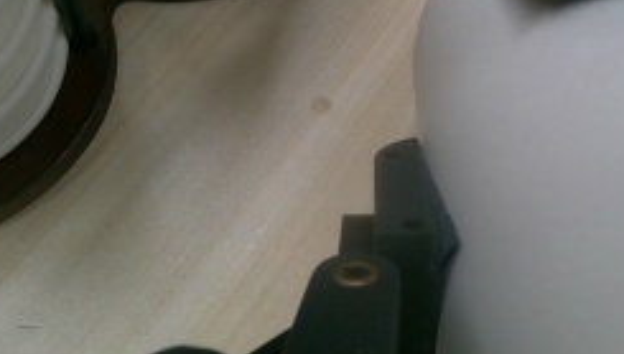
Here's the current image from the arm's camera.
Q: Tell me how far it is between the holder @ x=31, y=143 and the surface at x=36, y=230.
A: 0.9 in.
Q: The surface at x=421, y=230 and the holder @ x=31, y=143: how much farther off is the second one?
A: 3.0 in.
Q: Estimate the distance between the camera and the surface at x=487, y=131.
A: 3.1 in.
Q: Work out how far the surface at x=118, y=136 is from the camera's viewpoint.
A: 6.6 in.
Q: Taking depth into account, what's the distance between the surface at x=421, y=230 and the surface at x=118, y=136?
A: 4.6 in.
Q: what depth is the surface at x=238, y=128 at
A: 6.8 in.
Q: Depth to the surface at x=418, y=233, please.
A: 3.0 in.
